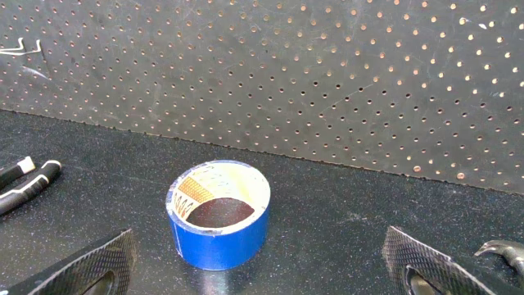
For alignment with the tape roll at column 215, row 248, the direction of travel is left.
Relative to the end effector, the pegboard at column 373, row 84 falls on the right.
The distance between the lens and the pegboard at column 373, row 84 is 0.29 metres.
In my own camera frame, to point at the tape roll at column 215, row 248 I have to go down.
